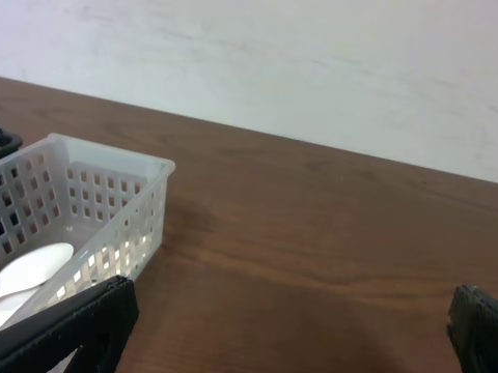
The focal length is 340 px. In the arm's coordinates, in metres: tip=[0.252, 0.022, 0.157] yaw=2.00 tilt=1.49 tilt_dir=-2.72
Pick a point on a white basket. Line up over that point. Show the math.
White basket: at (73, 191)
Going straight down, the gripper lands: below the image
Offset right in the image ≈ -0.204 m
Offset up in the image ≈ 0.217 m
Image right, in the arm's axes = (cos(yaw), sin(yaw)) = (cos(2.00), sin(2.00)) = (-0.416, 0.909)
Image up, in the arm's axes = (-sin(yaw), cos(yaw)) = (-0.909, -0.416)
Move = offset right × image right + offset up × image up = -0.204 × (-0.416, 0.909) + 0.217 × (-0.909, -0.416) = (-0.112, -0.276) m
Goal = tip + move = (0.252, 0.022) + (-0.112, -0.276) = (0.140, -0.254) m
Length of the move = √((-0.112)² + (-0.276)²) = 0.298 m
Lined up before moving (within 0.02 m)? 0.298 ≥ 0.02, so no
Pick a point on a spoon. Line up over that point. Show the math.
Spoon: at (34, 267)
Going straight down, the gripper lands: below the image
Offset right in the image ≈ -0.200 m
Offset up in the image ≈ 0.143 m
Image right, in the arm's axes = (cos(yaw), sin(yaw)) = (cos(2.00), sin(2.00)) = (-0.416, 0.909)
Image up, in the arm's axes = (-sin(yaw), cos(yaw)) = (-0.909, -0.416)
Move = offset right × image right + offset up × image up = -0.200 × (-0.416, 0.909) + 0.143 × (-0.909, -0.416) = (-0.047, -0.241) m
Goal = tip + move = (0.252, 0.022) + (-0.047, -0.241) = (0.205, -0.219) m
Length of the move = √((-0.047)² + (-0.241)²) = 0.246 m
Lined up before moving (within 0.02 m)? 0.246 ≥ 0.02, so no
